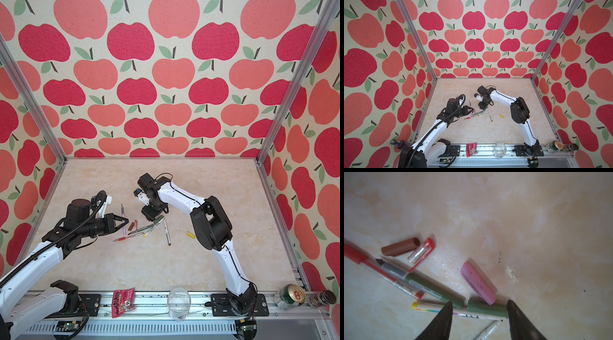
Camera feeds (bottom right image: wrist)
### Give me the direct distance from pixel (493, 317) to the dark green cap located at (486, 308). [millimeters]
~19 mm

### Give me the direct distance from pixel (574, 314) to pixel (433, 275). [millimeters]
~197 mm

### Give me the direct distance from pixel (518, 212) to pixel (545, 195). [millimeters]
~30 mm

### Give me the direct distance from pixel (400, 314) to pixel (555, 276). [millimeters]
~224 mm

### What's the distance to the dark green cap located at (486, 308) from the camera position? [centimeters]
~12.1 cm

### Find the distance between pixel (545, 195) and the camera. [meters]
~0.098 m

